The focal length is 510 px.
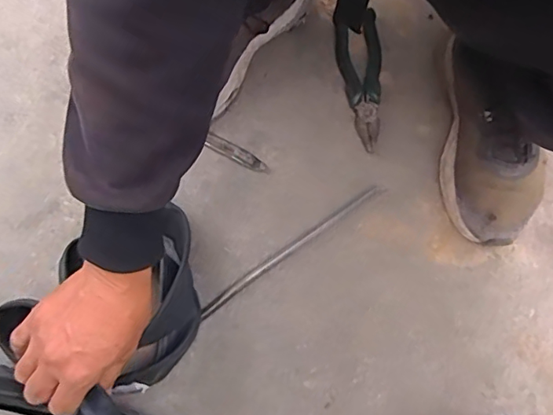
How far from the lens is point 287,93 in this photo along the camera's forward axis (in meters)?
0.65

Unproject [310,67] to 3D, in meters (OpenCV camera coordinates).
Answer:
(0.045, -0.184, 0.655)

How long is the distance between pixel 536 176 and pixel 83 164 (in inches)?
18.77

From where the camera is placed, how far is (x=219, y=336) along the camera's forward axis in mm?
579

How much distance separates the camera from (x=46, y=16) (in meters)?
0.68

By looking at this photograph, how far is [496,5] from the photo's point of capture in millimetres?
401

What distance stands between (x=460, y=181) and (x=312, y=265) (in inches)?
7.67

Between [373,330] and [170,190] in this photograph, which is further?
[373,330]

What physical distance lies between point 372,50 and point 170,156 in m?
0.38

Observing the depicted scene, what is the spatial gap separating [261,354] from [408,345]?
0.542 ft

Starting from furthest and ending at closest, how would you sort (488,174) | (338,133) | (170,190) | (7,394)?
(338,133), (488,174), (7,394), (170,190)

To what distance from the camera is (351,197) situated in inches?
24.18

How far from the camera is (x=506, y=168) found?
55.8 cm

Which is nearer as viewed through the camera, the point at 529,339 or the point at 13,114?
the point at 529,339

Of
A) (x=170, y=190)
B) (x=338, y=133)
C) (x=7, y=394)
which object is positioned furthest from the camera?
(x=338, y=133)

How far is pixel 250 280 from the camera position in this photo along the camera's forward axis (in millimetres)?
590

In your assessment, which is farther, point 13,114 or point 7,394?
point 13,114

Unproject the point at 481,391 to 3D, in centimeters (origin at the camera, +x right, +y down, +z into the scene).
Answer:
(22.3, 19.8, 56.8)

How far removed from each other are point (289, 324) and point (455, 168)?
0.26 m

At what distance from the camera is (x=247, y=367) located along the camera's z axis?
0.57m

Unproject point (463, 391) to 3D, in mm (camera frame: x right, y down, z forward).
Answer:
(203, 198, 568)

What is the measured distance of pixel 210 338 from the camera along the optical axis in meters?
0.58

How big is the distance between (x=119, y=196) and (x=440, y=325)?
393mm
